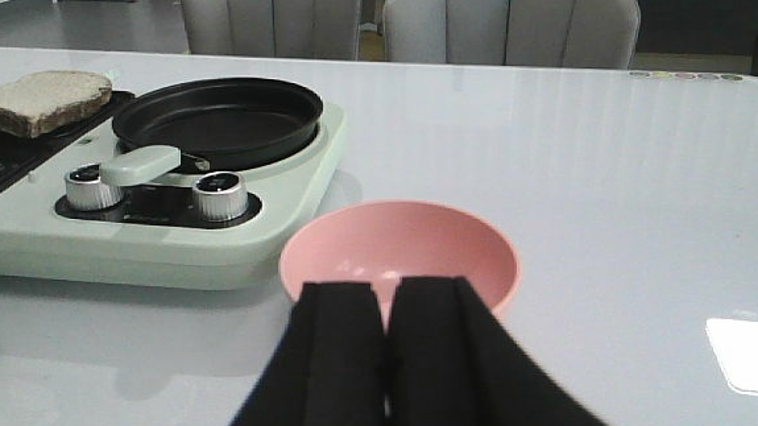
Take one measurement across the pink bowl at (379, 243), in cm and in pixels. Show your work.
True size: about 13.1 cm
Opposite edges: (280, 260), (517, 260)
Size in pixels = 517 - 280 = 237 px
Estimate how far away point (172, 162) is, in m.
0.406
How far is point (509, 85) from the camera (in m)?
0.818
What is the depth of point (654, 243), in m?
0.480
